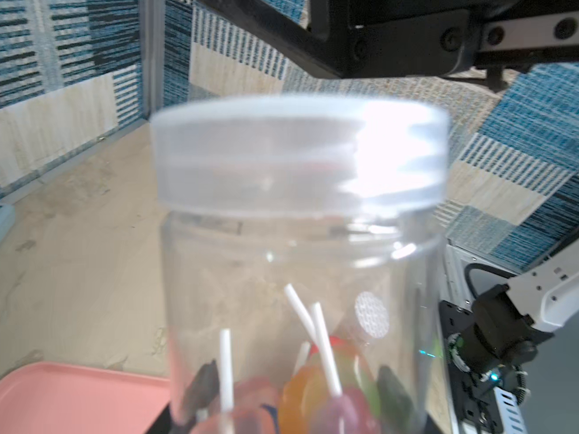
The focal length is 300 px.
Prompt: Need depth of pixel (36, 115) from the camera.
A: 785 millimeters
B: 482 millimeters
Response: B: 482 millimeters

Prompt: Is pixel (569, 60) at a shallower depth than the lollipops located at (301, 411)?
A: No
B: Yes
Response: A: No

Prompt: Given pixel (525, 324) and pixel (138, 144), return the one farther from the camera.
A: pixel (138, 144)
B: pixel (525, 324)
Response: A: pixel (138, 144)

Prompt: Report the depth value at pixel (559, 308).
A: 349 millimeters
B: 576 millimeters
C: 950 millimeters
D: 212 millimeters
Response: A: 349 millimeters

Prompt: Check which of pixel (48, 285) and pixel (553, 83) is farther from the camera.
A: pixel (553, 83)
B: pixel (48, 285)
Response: A: pixel (553, 83)

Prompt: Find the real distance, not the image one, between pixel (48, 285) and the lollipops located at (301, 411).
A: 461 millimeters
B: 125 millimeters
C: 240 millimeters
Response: A: 461 millimeters

